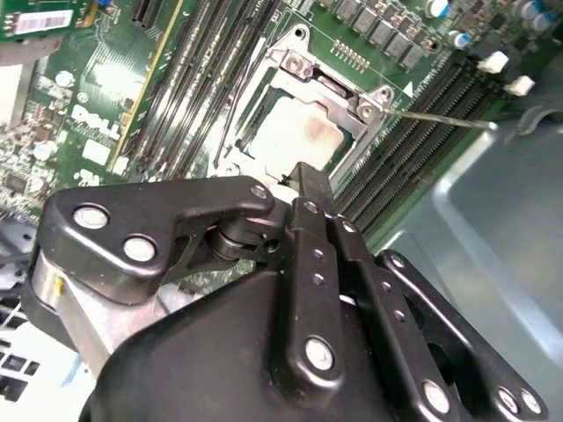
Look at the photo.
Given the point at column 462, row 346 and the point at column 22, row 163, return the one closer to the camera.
Closer: the point at column 462, row 346
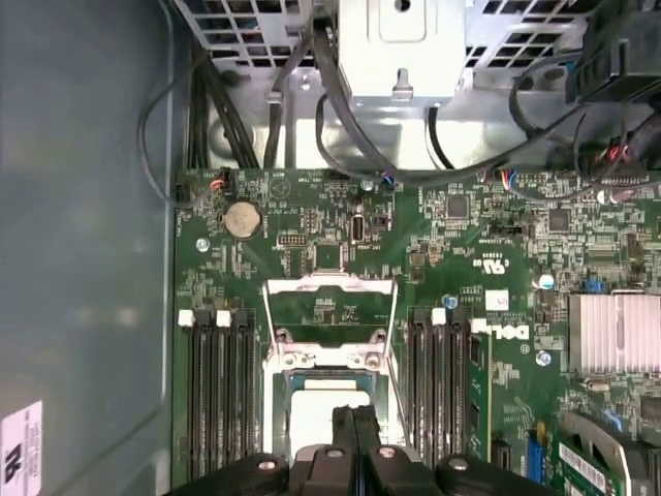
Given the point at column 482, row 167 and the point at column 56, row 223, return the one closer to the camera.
Closer: the point at column 56, row 223
